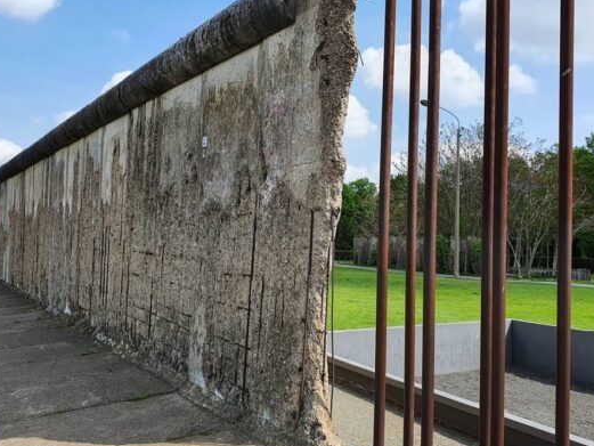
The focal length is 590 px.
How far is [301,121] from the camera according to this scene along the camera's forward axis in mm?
3583

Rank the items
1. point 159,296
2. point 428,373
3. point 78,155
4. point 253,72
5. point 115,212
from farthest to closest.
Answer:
point 78,155 → point 115,212 → point 159,296 → point 253,72 → point 428,373

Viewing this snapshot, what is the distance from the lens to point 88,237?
7335mm

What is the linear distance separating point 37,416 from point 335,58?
311 cm

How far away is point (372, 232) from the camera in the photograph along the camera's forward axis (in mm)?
38112

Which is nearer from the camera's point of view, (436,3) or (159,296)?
(436,3)

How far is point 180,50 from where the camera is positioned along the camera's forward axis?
501 cm

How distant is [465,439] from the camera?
4330 mm

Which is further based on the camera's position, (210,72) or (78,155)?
(78,155)

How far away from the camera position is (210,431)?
3.67 metres

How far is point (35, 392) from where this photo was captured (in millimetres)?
4693

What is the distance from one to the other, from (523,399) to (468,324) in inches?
71.4

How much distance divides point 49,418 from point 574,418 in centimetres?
493

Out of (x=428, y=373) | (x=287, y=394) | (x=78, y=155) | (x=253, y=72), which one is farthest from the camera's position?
(x=78, y=155)

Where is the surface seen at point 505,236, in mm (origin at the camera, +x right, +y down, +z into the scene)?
(828, 54, 2280)

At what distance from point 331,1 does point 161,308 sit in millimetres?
3027

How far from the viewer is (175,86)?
5.29 m

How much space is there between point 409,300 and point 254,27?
2256mm

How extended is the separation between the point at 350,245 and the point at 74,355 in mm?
45786

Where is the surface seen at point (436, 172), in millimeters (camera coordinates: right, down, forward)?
(623, -225, 2594)

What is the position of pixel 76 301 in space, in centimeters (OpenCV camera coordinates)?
(-280, 101, 767)

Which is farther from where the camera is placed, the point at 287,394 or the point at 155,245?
the point at 155,245

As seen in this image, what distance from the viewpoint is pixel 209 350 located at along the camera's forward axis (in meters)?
4.36
